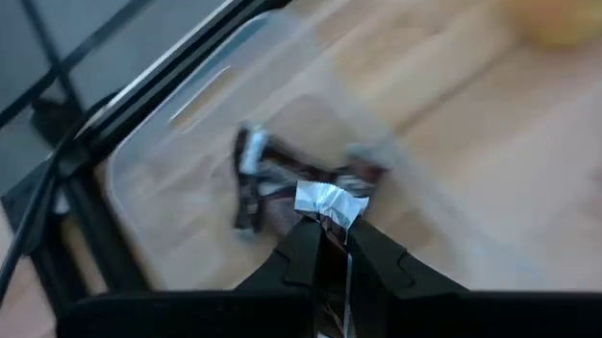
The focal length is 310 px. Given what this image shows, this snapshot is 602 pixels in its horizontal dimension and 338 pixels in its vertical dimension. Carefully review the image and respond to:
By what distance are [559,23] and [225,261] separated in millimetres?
263

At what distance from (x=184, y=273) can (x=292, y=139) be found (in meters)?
0.136

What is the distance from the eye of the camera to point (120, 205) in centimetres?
26.7

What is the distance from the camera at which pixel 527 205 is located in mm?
194

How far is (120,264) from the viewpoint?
24.1cm

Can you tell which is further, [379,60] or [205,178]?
[205,178]

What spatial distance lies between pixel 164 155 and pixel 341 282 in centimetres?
21.8

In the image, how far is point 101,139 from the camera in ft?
0.851

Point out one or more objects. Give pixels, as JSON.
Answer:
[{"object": "silver-wrapped candy", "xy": [331, 204]}, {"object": "clear bin", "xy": [175, 140]}]

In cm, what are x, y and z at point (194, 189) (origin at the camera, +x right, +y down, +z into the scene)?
(-8.6, 1.7, 25.2)

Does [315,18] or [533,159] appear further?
[315,18]

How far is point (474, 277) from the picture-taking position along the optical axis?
0.643 feet

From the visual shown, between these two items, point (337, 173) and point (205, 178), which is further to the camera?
point (205, 178)

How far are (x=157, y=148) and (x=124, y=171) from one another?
0.037 meters

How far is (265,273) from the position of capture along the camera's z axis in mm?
65

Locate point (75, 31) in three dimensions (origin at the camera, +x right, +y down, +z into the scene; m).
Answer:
(-1.022, -0.625, 1.408)

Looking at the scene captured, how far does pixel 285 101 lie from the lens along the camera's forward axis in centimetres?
24.1

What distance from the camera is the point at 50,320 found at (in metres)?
0.270
